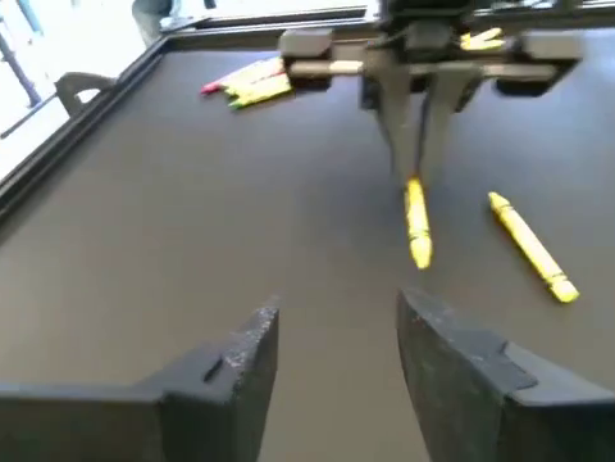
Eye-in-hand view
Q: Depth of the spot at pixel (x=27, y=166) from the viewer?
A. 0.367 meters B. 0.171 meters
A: A
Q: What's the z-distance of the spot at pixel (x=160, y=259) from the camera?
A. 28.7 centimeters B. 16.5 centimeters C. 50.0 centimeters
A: A
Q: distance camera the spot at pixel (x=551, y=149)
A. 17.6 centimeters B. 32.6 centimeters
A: B
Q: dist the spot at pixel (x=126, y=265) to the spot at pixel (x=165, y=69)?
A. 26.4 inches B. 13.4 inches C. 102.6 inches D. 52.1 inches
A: B
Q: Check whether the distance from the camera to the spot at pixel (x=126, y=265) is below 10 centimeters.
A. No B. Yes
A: A
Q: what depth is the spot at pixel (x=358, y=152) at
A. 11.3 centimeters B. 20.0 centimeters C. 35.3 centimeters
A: C
